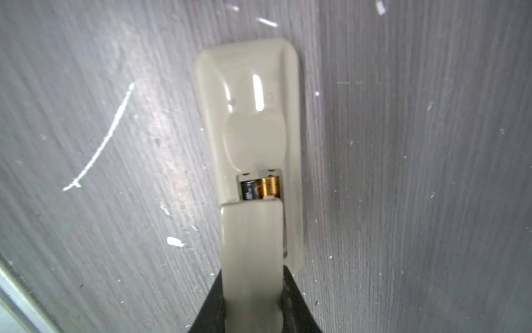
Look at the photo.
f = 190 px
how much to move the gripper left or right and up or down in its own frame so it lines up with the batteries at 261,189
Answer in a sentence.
The sideways and vertical offset from the gripper's axis to the batteries at 261,189 is 0.2 in right and 1.4 in up.
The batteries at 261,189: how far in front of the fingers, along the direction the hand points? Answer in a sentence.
Along the gripper's pointing direction, the batteries at 261,189 lies ahead of the fingertips by 0.8 in.
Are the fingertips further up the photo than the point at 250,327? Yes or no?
Yes.
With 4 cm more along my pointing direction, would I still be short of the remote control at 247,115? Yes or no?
no
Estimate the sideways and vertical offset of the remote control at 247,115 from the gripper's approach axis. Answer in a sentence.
In the gripper's frame, pointing the fingers straight at the remote control at 247,115 calls for a shift of 0.1 in left and 2.7 in up.
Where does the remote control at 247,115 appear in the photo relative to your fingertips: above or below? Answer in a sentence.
In the photo, the remote control at 247,115 is above the fingertips.
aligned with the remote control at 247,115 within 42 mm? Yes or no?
no
